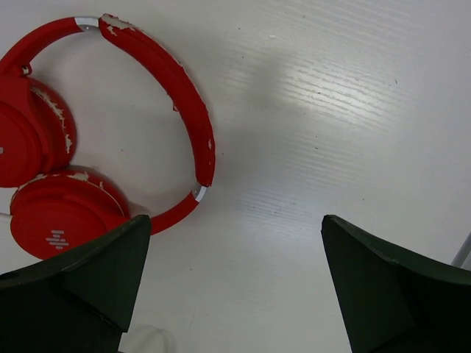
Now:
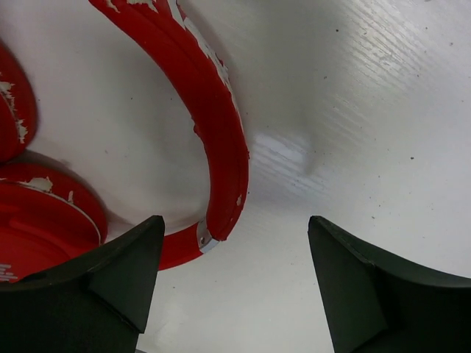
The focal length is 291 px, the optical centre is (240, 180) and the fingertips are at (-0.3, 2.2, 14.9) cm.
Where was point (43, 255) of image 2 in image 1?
[87, 223]
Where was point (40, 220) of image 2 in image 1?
[82, 195]
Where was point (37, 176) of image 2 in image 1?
[78, 172]
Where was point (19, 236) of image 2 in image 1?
[69, 205]
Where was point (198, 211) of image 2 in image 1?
[191, 182]
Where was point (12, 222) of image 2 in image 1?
[64, 196]
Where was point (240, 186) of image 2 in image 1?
[207, 133]
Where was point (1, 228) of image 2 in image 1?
[58, 200]
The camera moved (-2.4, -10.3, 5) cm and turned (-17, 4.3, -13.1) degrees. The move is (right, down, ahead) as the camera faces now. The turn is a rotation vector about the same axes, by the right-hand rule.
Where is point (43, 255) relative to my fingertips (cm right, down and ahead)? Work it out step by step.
In image 1: (87, 223)
Lens distortion: small
Corrected for the turn = (87, 223) rotated by (17, -4.3, 13.1) degrees = (59, 96)
Parallax in y = 96 - 255 = -159 px
Pixels from centre = 96 - 180 = -84 px
Depth = (focal length * move down - pixels from centre * move ahead) / parallax = (291 * (-10.3) - (-84) * 5) / (-159) = (-2997.3 - (-420)) / (-159) = -2577.3 / (-159) = 16.2 cm
Right of the camera ~ -11.2 cm
Down from the camera ~ 4.3 cm
From the fingertips = (right, down, depth) - fingertips = (-11.2, 4.3, 16.2) - (-0.3, 2.2, 14.9) = (-10.9, 2.1, 1.3) cm
Is that point where the fingertips would close? no
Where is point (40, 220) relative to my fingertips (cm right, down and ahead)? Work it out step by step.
In image 1: (82, 195)
Lens distortion: small
Corrected for the turn = (82, 195) rotated by (17, -4.3, 13.1) degrees = (55, 63)
Parallax in y = 63 - 220 = -157 px
Pixels from centre = 63 - 180 = -117 px
Depth = (focal length * move down - pixels from centre * move ahead) / parallax = (291 * (-10.3) - (-117) * 5) / (-157) = (-2997.3 - (-585)) / (-157) = -2412.3 / (-157) = 15.4 cm
Right of the camera ~ -10.8 cm
Down from the camera ~ 2.2 cm
From the fingertips = (right, down, depth) - fingertips = (-10.8, 2.2, 15.4) - (-0.3, 2.2, 14.9) = (-10.5, 0.0, 0.5) cm
Is that point where the fingertips would close? no
